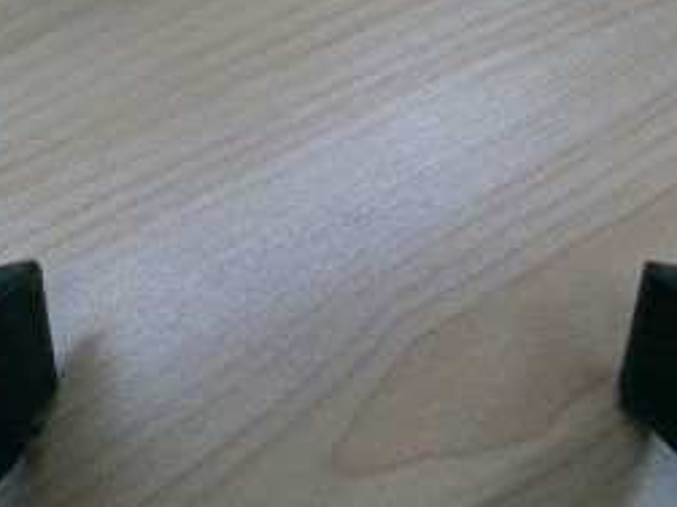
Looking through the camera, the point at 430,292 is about 0.11 metres away.
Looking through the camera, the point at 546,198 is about 0.12 metres away.
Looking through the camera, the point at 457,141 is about 0.12 metres away.
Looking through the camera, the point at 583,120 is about 0.13 metres away.
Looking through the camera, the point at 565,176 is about 0.12 metres away.
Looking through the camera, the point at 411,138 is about 0.12 metres away.
